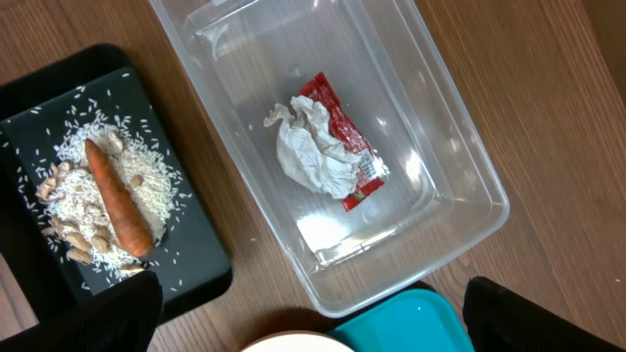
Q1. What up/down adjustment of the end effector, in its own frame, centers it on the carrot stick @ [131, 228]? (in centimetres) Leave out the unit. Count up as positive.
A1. -11.2

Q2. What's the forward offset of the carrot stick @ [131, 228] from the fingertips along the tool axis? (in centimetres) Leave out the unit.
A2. 18.9

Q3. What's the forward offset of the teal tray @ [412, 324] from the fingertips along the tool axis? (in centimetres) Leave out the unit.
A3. 18.6

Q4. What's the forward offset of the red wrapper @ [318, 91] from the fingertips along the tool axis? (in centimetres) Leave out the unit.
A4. 23.8

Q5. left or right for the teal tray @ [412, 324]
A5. right

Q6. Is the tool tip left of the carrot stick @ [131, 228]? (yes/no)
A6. no

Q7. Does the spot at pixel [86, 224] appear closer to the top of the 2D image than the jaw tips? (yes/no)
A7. yes

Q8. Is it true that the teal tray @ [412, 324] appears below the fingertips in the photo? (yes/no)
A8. yes

